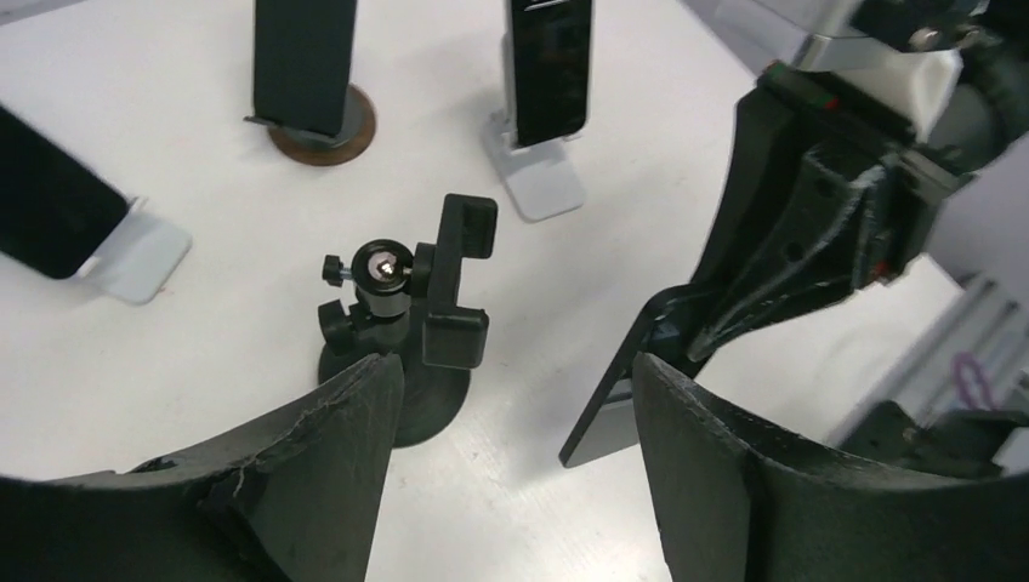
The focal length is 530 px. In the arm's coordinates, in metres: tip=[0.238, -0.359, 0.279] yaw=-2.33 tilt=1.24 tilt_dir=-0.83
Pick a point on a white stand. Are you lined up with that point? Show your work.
White stand: at (134, 261)
Going straight down, the gripper lands at: (451, 442)
Error right in the image ≈ -0.242 m
Error up in the image ≈ 0.124 m
Image right, in the arm's axes = (cos(yaw), sin(yaw)) = (cos(-2.33), sin(-2.33)) = (-0.688, -0.725)
Image up, in the arm's axes = (-sin(yaw), cos(yaw)) = (0.725, -0.688)
Move = error right * image right + error up * image up = -0.242 * (-0.688, -0.725) + 0.124 * (0.725, -0.688) = (0.256, 0.090) m
Goal = tip + move = (0.238, -0.359) + (0.256, 0.090) = (0.494, -0.269) m
Length of the move = sqrt(0.256^2 + 0.090^2) = 0.271 m
Lined up (within 0.02 m)? 0.271 >= 0.02, so no
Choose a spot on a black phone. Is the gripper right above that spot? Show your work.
Black phone: at (541, 27)
Going straight down, the gripper lands at: (451, 442)
Error right in the image ≈ 0.041 m
Error up in the image ≈ 0.279 m
Image right, in the arm's axes = (cos(yaw), sin(yaw)) = (cos(-2.33), sin(-2.33)) = (-0.688, -0.725)
Image up, in the arm's axes = (-sin(yaw), cos(yaw)) = (0.725, -0.688)
Move = error right * image right + error up * image up = 0.041 * (-0.688, -0.725) + 0.279 * (0.725, -0.688) = (0.174, -0.222) m
Goal = tip + move = (0.238, -0.359) + (0.174, -0.222) = (0.412, -0.581) m
Length of the move = sqrt(0.174^2 + (-0.222)^2) = 0.282 m
Lined up (within 0.02 m)? 0.282 >= 0.02, so no
